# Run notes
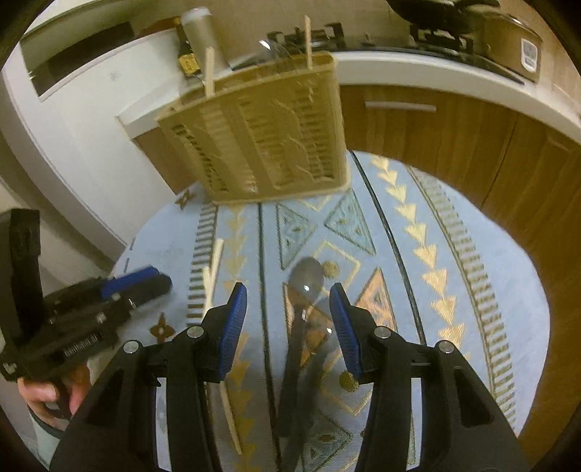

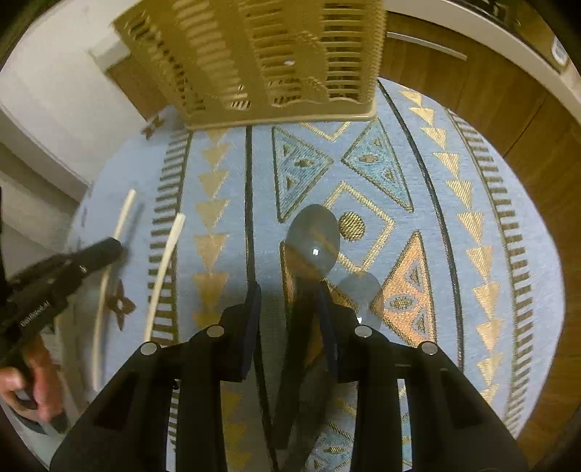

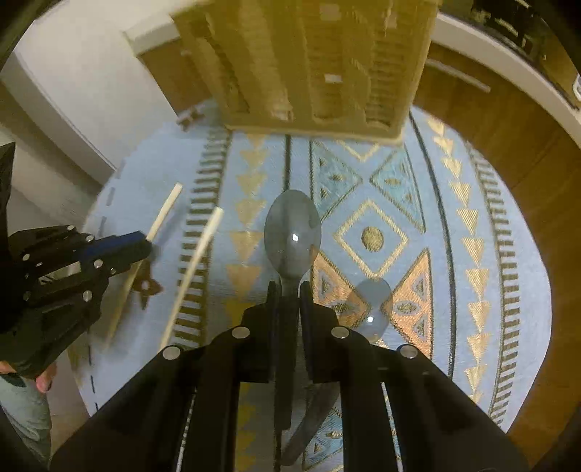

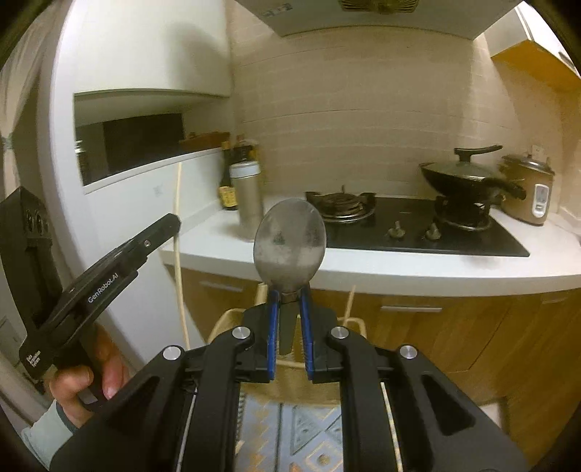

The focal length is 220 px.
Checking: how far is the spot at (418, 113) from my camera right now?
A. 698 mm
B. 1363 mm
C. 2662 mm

A.

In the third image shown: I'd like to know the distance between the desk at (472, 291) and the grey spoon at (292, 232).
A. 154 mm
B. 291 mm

A.

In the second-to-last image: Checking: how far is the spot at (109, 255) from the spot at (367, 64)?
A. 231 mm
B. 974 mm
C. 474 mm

A.

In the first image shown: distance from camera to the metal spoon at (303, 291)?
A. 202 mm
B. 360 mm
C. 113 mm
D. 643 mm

A.

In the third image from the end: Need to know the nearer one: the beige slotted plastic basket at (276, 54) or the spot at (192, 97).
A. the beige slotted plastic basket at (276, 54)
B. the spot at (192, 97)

A.

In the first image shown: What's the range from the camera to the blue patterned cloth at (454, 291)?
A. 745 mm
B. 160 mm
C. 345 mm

B.

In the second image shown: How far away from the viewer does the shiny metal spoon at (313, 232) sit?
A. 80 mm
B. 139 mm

B.

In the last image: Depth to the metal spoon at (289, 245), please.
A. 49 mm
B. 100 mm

B.

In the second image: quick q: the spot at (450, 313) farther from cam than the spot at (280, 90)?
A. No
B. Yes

A.

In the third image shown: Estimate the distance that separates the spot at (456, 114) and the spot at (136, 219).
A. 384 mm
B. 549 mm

B.

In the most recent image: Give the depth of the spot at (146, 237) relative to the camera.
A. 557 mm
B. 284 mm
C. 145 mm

C.

